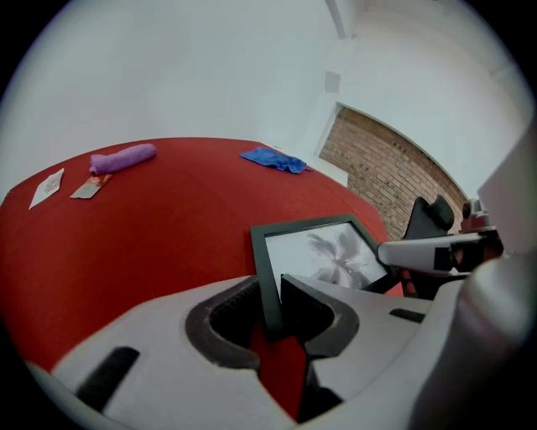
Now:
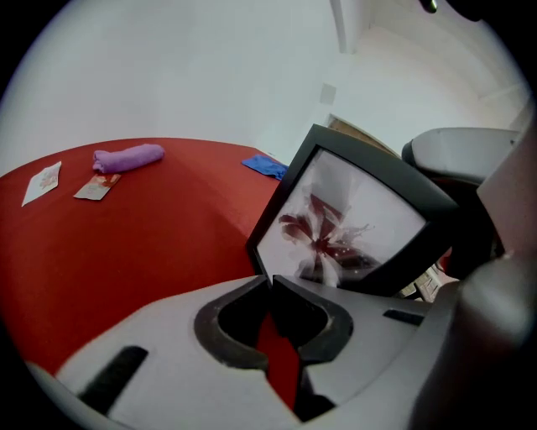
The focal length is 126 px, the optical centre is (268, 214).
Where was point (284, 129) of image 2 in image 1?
[288, 121]
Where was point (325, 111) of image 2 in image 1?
[331, 99]
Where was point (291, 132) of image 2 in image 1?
[297, 124]
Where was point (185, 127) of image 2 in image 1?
[182, 126]
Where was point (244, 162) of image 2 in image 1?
[243, 155]
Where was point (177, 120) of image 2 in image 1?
[174, 120]
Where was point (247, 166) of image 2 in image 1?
[246, 158]
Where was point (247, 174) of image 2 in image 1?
[243, 165]
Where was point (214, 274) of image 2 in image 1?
[177, 269]
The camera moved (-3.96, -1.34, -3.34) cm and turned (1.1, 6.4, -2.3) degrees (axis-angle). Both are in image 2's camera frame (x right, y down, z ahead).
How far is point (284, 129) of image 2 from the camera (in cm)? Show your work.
In image 1: (288, 121)
Lens distortion: too large to triangulate
Depth ≈ 96.3 cm
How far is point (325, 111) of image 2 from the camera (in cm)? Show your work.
In image 1: (331, 99)
Lens distortion: too large to triangulate
Depth ≈ 114.8 cm
